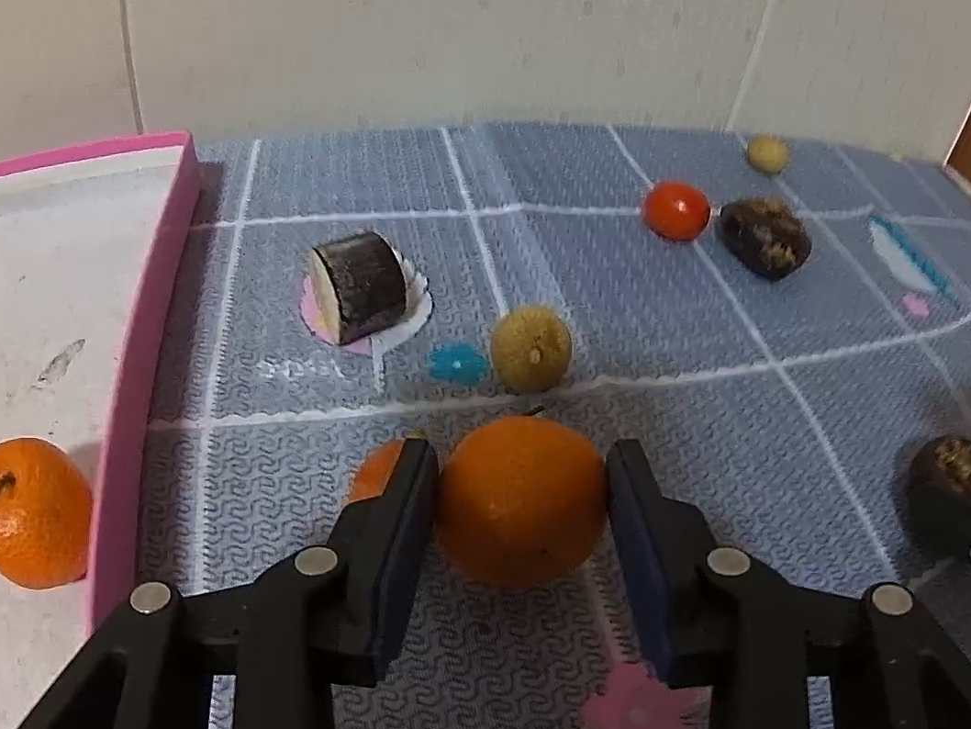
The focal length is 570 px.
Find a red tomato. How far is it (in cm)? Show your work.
Pixel: (677, 211)
Edge pixels: (646, 192), (705, 230)
Span in the image = √((705 − 646)² + (230 − 192)²) = 70 px
True span ≈ 3.2 cm
Distance = focal length × true span / span in the image = 570 × 3.2 / 70 = 26.1 cm
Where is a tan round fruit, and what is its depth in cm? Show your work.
Pixel: (530, 347)
Edge pixels: (531, 305), (531, 393)
Span in the image = 393 − 305 = 88 px
True span ≈ 2.7 cm
Distance = focal length × true span / span in the image = 570 × 2.7 / 88 = 17.5 cm
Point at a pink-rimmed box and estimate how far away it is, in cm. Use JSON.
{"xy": [152, 297], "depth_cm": 16.0}
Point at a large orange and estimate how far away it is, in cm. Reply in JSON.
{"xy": [521, 517], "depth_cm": 10.5}
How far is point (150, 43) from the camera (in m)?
0.226
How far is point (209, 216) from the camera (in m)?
0.222
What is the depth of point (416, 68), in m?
0.289
